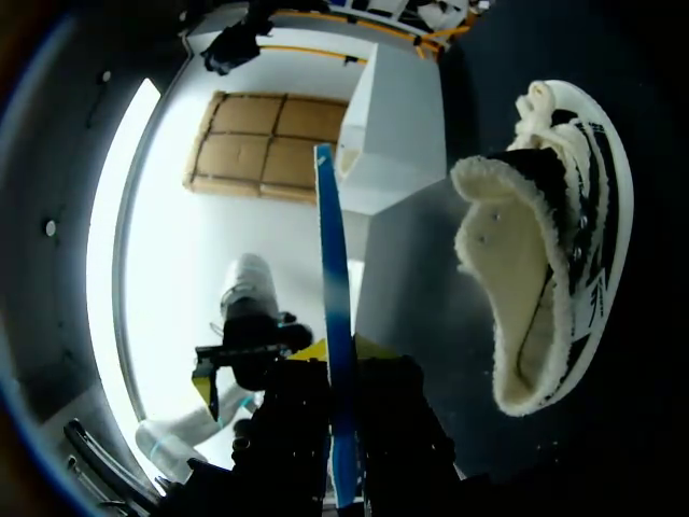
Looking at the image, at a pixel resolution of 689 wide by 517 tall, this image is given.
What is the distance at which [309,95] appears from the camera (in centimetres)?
134.0

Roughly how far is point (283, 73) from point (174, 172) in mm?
1189

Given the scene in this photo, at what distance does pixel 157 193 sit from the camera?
1.297 meters

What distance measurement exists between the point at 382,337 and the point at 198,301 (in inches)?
56.89

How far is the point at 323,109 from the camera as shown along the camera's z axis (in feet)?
4.427

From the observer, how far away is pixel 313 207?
149.2 centimetres

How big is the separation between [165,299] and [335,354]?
187.6 centimetres

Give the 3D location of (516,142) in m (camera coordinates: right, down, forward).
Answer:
(0.106, -0.071, 0.100)

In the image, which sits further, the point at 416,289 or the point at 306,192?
the point at 306,192

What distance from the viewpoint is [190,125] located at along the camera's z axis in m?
1.313

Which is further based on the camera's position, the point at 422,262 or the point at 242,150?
the point at 242,150

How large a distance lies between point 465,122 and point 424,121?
7.3 centimetres

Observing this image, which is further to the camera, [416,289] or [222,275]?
[222,275]

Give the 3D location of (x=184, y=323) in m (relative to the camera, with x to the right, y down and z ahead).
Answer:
(-1.208, 0.503, 1.345)

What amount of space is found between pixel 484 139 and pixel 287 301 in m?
1.459

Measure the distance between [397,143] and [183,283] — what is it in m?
1.677

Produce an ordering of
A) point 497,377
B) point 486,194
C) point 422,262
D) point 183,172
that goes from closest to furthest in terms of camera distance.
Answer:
point 486,194, point 497,377, point 422,262, point 183,172

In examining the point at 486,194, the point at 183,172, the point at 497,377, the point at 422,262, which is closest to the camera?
the point at 486,194

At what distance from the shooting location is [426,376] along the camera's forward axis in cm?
29.6

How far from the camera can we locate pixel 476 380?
0.198 m

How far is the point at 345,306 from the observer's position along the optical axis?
8.2cm

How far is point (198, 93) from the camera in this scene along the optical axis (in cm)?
130.0

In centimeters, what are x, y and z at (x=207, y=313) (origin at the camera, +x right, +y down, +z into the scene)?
(-99.4, 41.2, 138.4)
